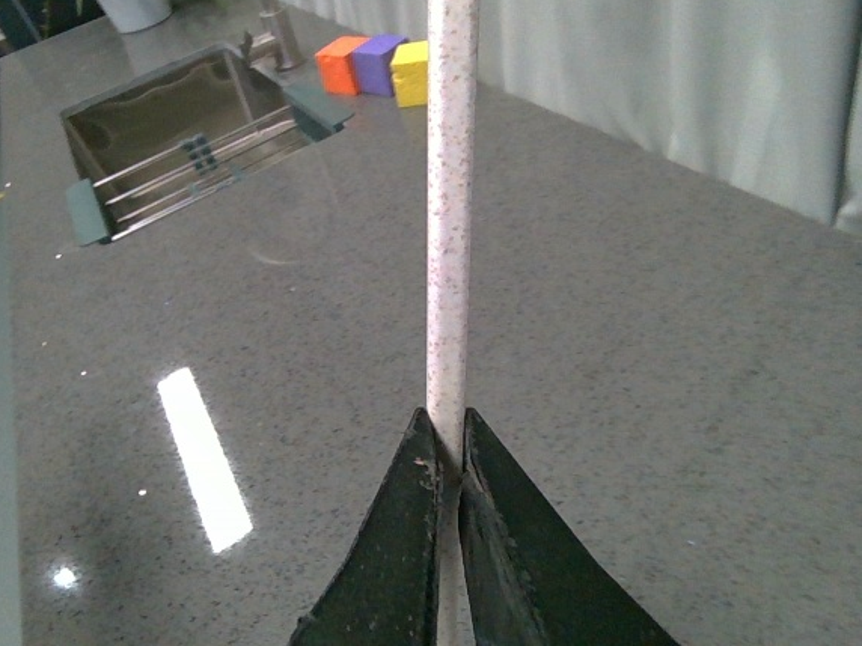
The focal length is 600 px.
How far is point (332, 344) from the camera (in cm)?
50.4
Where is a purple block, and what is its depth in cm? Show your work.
Location: (371, 57)
Edges: (368, 92), (383, 35)
Size in the image = √((383 − 368)² + (92 − 35)²) = 59 px
Real size ≈ 8.0 cm
Distance from the camera = focal length × real size / size in the image = 600 × 8.0 / 59 = 81.4 cm
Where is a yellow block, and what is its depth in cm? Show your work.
Location: (407, 65)
Edges: (409, 42), (409, 106)
Size in the image = 106 − 42 = 64 px
Real size ≈ 8.5 cm
Distance from the camera = focal length × real size / size in the image = 600 × 8.5 / 64 = 79.7 cm
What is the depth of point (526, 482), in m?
0.080
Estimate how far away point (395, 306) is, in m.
0.519
